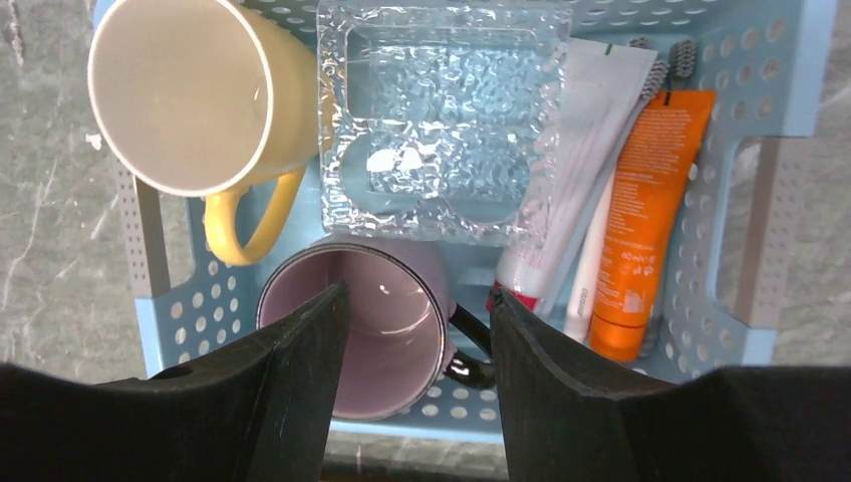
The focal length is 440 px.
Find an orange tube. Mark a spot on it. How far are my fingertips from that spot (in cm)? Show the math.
Where the fingertips would meet: at (416, 293), depth ≈ 14.9 cm
Orange tube: at (663, 145), depth ≈ 22.5 cm
Forward = object depth - fingertip depth = 22.5 - 14.9 = 7.6 cm
Right of the fingertips ≈ 12.6 cm
Down from the fingertips ≈ -6.7 cm
Distance = sqrt(forward^2 + right^2 + down^2) = sqrt(7.6^2 + 12.6^2 + (-6.7)^2) = 16.2 cm
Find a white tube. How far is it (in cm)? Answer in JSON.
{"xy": [580, 303], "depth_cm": 26.2}
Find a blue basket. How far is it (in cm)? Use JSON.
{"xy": [764, 39], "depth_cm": 17.6}
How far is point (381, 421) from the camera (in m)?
0.218
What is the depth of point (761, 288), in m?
0.179
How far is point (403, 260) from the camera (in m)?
0.192
